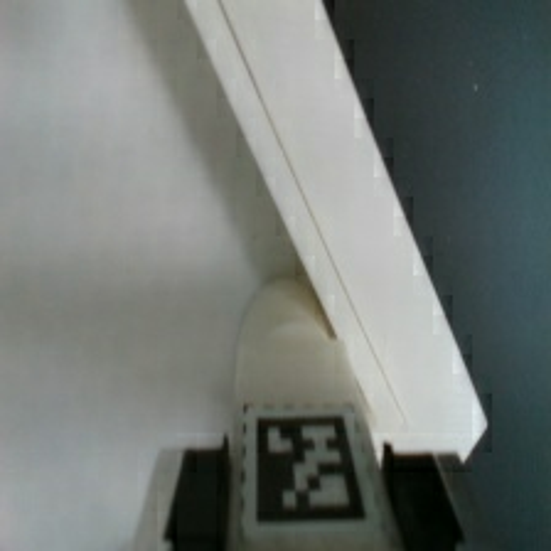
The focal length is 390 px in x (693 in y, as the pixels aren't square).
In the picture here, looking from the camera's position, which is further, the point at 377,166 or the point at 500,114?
the point at 500,114

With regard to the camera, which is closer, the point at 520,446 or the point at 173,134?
the point at 173,134

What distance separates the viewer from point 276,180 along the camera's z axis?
106 millimetres

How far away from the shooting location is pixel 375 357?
11.7 cm

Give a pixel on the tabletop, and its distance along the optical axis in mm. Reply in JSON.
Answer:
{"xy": [99, 247], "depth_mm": 130}

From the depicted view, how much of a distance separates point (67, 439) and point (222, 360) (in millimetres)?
57

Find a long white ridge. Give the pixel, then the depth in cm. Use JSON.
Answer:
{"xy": [321, 222], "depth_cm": 10.9}

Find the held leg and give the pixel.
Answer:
(308, 463)

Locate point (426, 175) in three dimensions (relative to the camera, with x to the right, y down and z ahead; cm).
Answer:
(5.4, -2.0, 14.2)

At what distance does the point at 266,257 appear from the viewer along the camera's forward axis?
13.6cm

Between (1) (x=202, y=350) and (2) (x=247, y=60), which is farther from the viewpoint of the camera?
(1) (x=202, y=350)

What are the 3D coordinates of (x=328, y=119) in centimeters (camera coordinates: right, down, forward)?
(1.3, -2.3, 10.5)

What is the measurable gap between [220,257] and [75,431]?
0.206 ft

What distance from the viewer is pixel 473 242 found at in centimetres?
14.8

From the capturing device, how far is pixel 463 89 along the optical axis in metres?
0.139

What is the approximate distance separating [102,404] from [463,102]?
142 millimetres

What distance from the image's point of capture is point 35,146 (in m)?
0.124

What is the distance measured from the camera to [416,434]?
12.3cm

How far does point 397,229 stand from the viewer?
112mm
